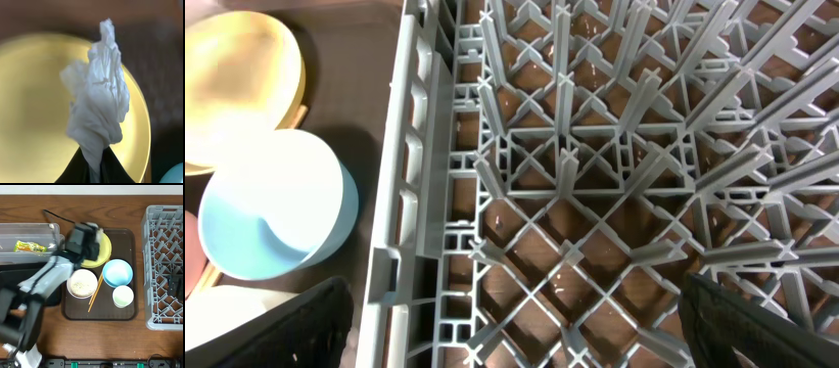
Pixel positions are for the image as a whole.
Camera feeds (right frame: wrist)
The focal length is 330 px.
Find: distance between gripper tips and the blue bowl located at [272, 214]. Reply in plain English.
The separation between the fingertips and the blue bowl located at [272, 214] measures 0.293 m.
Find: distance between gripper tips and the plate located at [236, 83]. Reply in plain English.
The separation between the fingertips and the plate located at [236, 83] measures 0.414 m.
